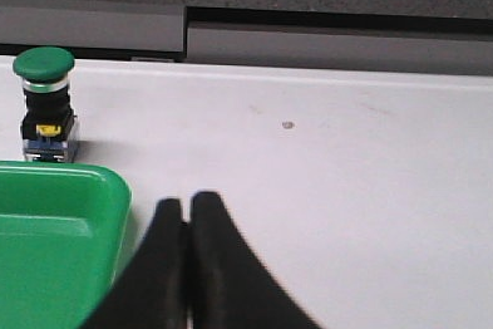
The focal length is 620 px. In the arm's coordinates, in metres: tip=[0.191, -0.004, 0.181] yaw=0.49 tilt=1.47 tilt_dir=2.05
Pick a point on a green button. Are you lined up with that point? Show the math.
Green button: at (45, 63)
Spot straight below the gripper: below the picture
Gap right in the picture ≈ -0.087 m
Gap up in the picture ≈ 0.258 m
Picture right, in the arm's axes = (cos(yaw), sin(yaw)) = (cos(0.49), sin(0.49)) = (0.882, 0.471)
Picture up, in the arm's axes = (-sin(yaw), cos(yaw)) = (-0.471, 0.882)
Move = gap right × picture right + gap up × picture up = -0.087 × (0.882, 0.471) + 0.258 × (-0.471, 0.882) = (-0.198, 0.187) m
Goal = tip + move = (0.191, -0.004) + (-0.198, 0.187) = (-0.007, 0.183) m
Distance to move = √((-0.198)² + 0.187²) = 0.272 m
Lined up (within 0.02 m)? 0.272 ≥ 0.02, so no
